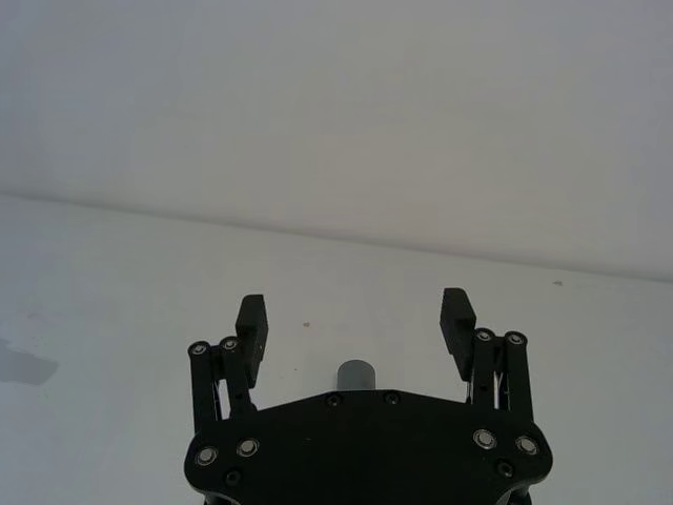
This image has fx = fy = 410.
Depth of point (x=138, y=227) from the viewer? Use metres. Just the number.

0.474

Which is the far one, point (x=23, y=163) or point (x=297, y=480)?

point (x=23, y=163)

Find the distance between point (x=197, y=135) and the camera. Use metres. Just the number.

0.437

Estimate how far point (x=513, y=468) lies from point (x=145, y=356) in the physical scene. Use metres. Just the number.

0.292

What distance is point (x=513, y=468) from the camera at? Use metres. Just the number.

0.096

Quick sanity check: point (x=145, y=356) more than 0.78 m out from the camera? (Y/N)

N

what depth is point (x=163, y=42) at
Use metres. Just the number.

0.388

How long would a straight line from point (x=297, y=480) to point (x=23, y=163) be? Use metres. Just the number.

0.577

